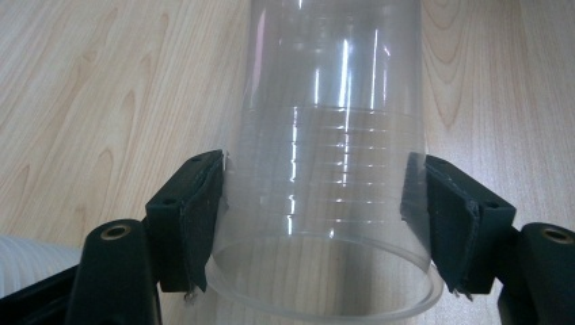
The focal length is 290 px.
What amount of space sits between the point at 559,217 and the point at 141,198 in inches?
8.91

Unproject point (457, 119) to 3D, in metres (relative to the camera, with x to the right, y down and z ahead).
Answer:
(0.099, -0.024, 0.168)

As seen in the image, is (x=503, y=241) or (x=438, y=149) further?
(x=438, y=149)

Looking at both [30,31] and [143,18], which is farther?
[30,31]

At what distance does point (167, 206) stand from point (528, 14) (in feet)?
0.801

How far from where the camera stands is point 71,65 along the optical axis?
0.834 feet

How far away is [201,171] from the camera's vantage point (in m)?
0.085

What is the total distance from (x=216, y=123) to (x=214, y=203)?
0.385 ft

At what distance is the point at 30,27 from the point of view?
289 millimetres

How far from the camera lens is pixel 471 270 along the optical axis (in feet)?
0.220

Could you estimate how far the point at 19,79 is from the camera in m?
0.259

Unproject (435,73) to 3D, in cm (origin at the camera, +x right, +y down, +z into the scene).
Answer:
(9.4, -5.5, 18.3)

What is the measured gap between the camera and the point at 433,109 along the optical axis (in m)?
0.173

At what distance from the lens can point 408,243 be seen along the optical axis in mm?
76

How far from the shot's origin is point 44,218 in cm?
19.4

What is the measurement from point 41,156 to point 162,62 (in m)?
0.113

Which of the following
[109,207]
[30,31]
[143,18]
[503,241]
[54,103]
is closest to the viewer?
[503,241]
